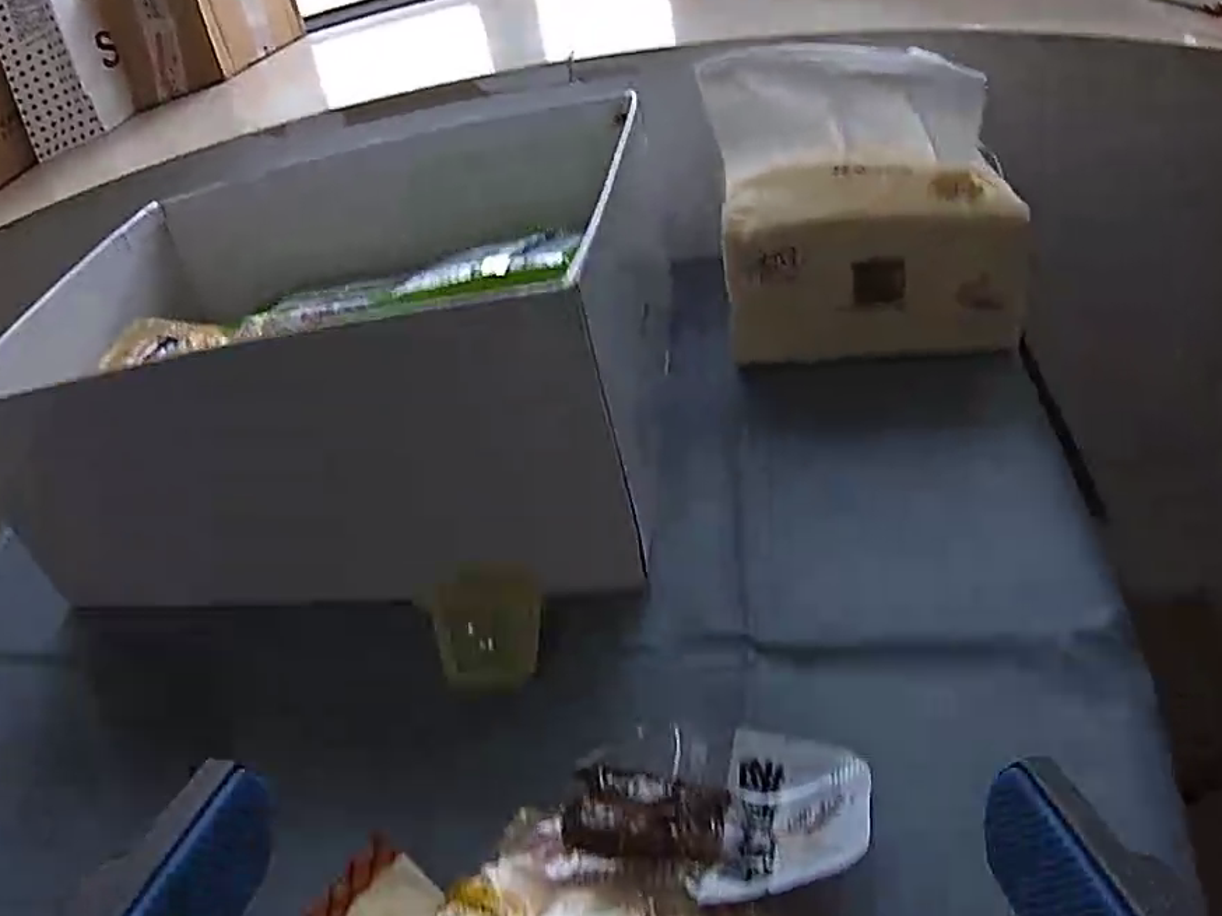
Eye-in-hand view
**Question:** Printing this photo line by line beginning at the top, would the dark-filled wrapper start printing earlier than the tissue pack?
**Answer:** No.

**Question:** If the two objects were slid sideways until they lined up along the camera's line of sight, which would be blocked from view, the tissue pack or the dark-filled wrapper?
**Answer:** The tissue pack.

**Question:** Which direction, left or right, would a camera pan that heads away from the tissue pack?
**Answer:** Left.

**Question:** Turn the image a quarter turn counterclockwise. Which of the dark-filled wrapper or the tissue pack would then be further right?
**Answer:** The dark-filled wrapper.

